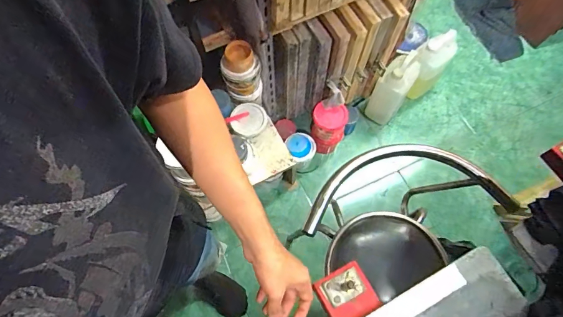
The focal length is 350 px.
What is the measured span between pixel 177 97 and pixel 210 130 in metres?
0.056

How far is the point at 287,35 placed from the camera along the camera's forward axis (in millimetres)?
1108

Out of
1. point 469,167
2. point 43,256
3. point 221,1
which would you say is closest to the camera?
point 43,256

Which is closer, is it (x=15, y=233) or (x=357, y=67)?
(x=15, y=233)

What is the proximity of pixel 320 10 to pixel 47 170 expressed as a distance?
970mm

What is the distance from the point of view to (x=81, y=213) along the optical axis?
0.704ft

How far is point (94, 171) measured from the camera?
0.700 ft

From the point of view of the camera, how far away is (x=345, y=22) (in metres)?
1.149

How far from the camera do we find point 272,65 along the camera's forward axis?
1.186 m

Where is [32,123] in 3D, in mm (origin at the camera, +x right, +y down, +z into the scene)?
(-120, -17, 170)

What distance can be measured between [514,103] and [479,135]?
0.258 meters

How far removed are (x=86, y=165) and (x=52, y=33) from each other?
75 mm

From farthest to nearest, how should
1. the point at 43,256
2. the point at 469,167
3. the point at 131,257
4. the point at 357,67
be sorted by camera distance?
1. the point at 357,67
2. the point at 469,167
3. the point at 131,257
4. the point at 43,256

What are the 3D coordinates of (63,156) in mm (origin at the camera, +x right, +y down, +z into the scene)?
(-118, -1, 191)

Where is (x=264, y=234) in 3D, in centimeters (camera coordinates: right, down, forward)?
(-2.2, 9.9, 46.2)

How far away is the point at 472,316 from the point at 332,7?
88.8 cm

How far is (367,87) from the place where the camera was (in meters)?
1.475

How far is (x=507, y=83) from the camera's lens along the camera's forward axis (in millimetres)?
1732

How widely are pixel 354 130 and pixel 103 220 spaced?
1.470 meters

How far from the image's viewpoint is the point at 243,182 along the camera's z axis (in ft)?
1.476

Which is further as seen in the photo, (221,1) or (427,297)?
(221,1)

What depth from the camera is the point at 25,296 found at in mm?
214

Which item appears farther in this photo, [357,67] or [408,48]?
[408,48]
